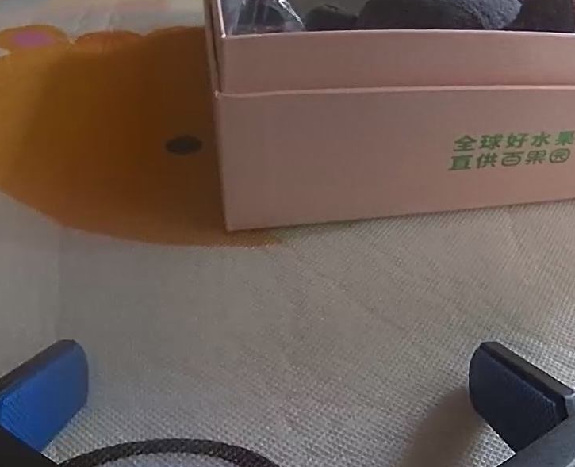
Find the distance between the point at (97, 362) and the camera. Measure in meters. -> 0.160 m
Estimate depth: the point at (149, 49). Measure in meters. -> 0.318 m
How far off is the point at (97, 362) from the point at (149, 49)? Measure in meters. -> 0.213 m
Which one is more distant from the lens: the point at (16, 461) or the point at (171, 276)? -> the point at (171, 276)
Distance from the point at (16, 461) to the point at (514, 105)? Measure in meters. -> 0.172 m
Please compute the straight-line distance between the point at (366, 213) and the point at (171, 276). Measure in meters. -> 0.069 m
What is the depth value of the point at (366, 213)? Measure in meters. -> 0.203 m
